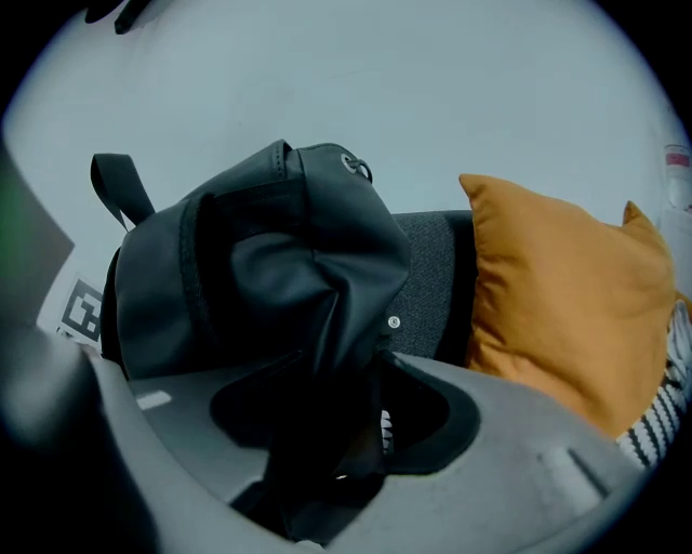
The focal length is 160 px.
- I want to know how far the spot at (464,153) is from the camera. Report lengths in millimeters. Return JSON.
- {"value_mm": 245}
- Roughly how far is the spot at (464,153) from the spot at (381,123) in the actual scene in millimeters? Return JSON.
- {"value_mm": 180}
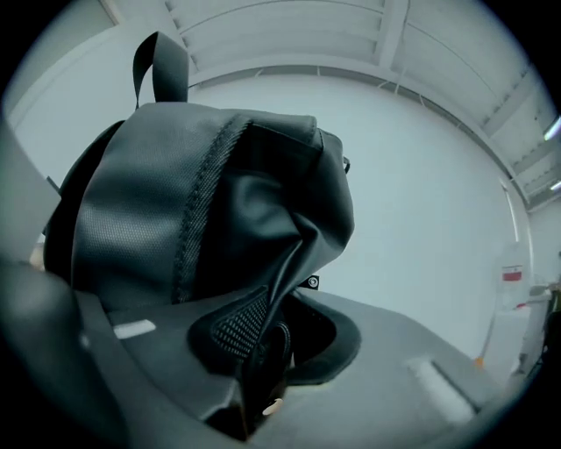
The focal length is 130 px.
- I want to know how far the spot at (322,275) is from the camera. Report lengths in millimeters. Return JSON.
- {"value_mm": 406}
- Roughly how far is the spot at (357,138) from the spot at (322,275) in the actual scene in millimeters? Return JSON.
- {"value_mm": 696}
